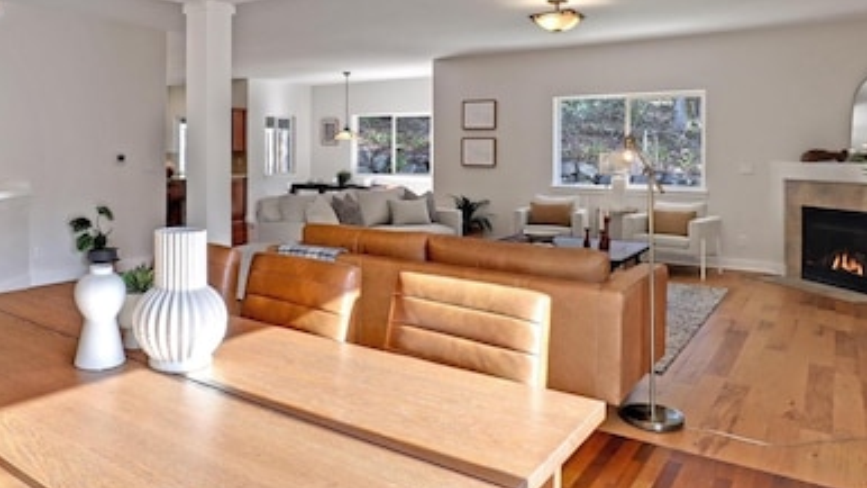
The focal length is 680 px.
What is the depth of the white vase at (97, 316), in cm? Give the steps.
Edges: (99, 260), (99, 372)
Physical size ~ 29.4 cm
Apparent size = 372 - 260 = 112 px
Distance = focal length * physical size / apparent size = 680 * 29.4 / 112 = 178.5 cm
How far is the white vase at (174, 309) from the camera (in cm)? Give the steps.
Edges: (181, 226), (180, 374)
Physical size ~ 37.8 cm
Apparent size = sqrt((181 - 180)**2 + (374 - 226)**2) = 148 px
Distance = focal length * physical size / apparent size = 680 * 37.8 / 148 = 173.7 cm
